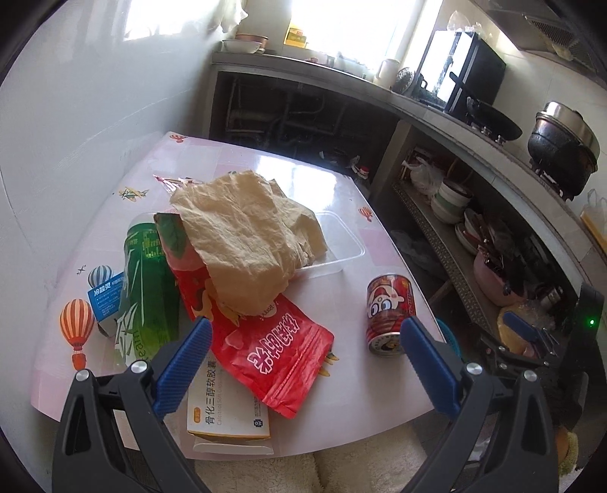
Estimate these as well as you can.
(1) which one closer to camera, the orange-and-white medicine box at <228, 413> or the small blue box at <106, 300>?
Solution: The orange-and-white medicine box is closest.
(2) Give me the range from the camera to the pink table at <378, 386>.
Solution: The camera is 224 mm from the pink table at <378, 386>.
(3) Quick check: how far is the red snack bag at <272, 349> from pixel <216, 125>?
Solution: It's about 1421 mm.
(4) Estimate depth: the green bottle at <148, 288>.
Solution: It's 162 mm away.
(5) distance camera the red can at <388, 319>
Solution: About 243 mm.
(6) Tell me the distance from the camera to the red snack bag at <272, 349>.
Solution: Somewhere near 207 mm.
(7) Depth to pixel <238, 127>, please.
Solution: Depth: 1468 mm.
